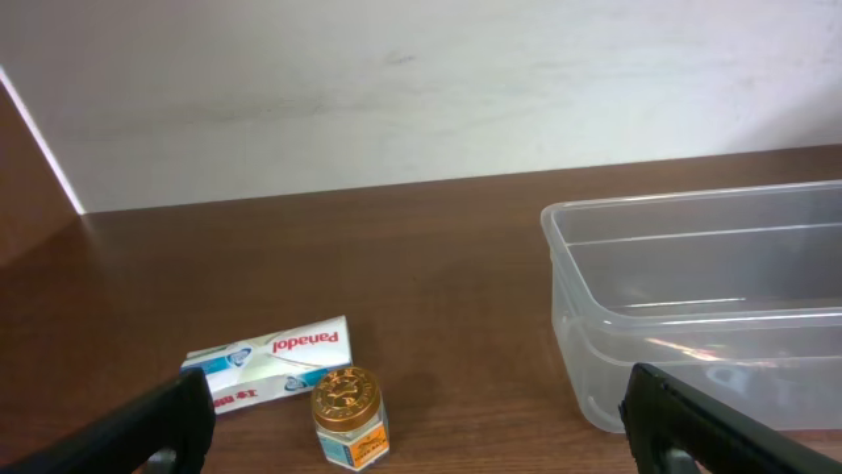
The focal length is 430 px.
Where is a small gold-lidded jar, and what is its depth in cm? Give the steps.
Pixel: (349, 412)
Endpoints: (315, 427), (385, 411)
Span in the image = √((385 − 315)² + (427 − 411)²) = 72 px
Real span ≈ 4.0 cm
Depth = focal length × real span ÷ span in the image = 430 × 4.0 ÷ 72 = 23.9 cm
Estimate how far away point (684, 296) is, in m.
0.335
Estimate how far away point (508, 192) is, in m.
0.569
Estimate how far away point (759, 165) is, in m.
0.563
